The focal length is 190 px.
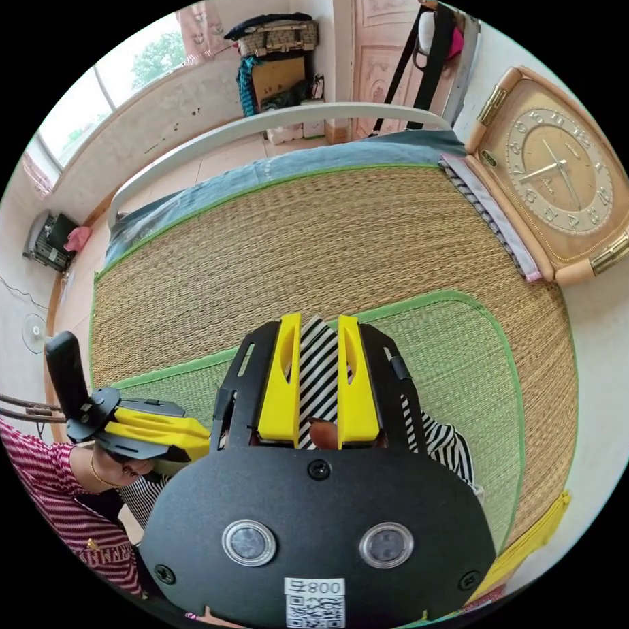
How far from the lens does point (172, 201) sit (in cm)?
29.4

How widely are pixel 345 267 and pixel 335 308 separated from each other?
54 mm

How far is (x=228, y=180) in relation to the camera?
0.967 feet

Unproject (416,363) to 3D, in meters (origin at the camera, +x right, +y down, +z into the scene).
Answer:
(0.114, 0.054, 0.192)

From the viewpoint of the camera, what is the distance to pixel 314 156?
296 mm

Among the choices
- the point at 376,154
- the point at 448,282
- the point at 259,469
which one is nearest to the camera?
the point at 259,469

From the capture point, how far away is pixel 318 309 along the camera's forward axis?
0.217 m

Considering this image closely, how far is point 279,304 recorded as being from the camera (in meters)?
0.223

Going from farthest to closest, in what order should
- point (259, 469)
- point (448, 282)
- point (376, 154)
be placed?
point (376, 154) → point (448, 282) → point (259, 469)

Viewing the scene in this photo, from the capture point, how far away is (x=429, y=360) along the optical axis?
0.625 ft

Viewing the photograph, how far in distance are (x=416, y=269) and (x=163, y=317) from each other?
36.0 centimetres

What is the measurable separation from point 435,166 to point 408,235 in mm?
223

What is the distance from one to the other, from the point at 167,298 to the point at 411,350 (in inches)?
13.37

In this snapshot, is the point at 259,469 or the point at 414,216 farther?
the point at 414,216

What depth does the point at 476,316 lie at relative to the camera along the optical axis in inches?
7.80

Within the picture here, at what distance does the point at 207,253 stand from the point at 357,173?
279 mm

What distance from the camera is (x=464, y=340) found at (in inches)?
7.55

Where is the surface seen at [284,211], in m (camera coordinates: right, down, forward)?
(-0.045, -0.154, 0.261)

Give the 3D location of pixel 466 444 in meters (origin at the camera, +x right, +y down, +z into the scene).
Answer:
(0.183, 0.154, 0.151)

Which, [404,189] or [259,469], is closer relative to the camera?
[259,469]

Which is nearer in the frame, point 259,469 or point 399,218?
point 259,469

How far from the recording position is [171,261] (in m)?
0.255

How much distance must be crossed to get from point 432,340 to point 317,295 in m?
0.146
